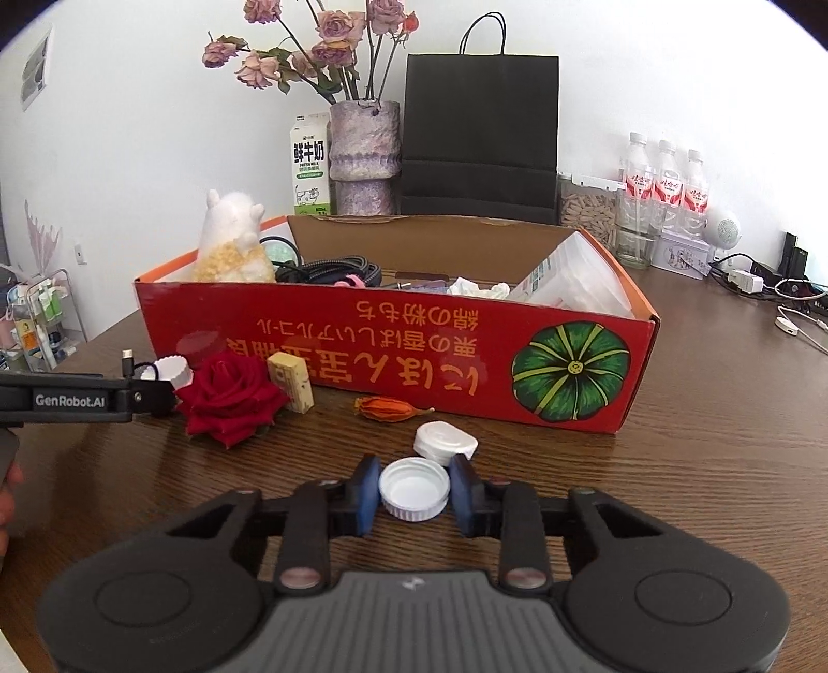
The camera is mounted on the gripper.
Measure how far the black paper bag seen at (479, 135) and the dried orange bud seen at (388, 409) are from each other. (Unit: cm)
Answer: 52.5 centimetres
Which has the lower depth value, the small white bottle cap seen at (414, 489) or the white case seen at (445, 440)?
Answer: the small white bottle cap
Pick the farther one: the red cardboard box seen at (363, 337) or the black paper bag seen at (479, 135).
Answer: the black paper bag
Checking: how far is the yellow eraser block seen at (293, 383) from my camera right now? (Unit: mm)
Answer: 202 millimetres
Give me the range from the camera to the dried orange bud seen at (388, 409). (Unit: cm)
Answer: 20.2 centimetres
